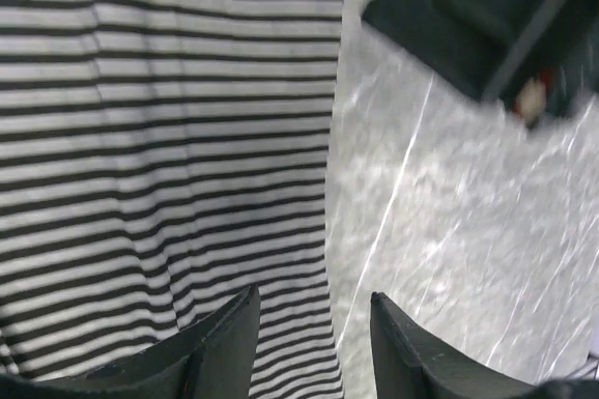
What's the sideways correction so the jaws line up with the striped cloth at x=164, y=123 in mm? 74 left
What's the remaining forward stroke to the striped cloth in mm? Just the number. 87
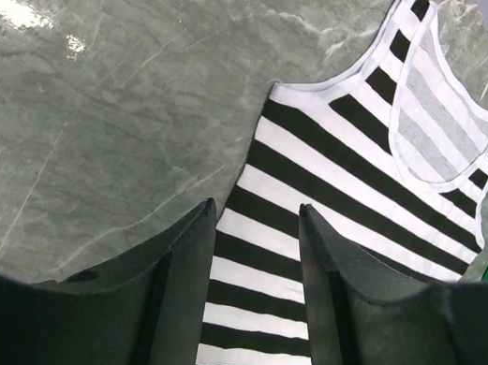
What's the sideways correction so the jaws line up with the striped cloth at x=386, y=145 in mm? 119 right
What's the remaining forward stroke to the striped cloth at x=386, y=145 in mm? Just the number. 171
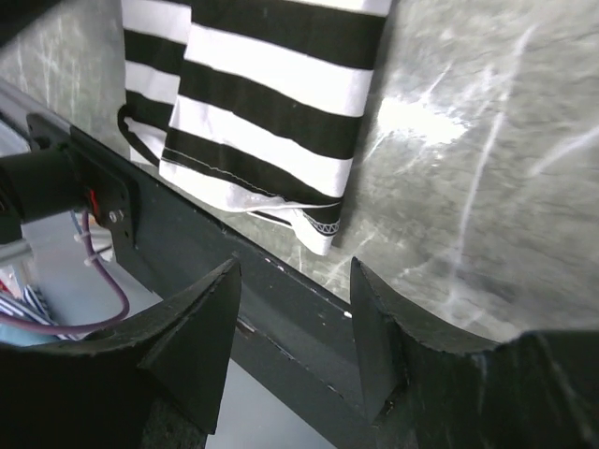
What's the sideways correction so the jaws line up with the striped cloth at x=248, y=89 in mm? 25 left
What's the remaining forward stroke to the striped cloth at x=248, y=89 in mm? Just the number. 88
